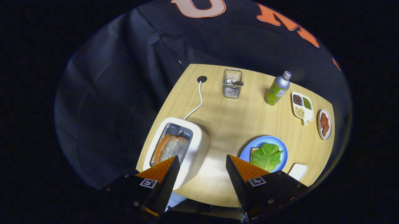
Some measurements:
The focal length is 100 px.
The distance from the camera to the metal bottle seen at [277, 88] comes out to 28 cm.
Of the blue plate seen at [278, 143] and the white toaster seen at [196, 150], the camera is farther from the blue plate.
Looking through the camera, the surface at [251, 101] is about 41 cm away.
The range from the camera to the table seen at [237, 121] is 39 cm.
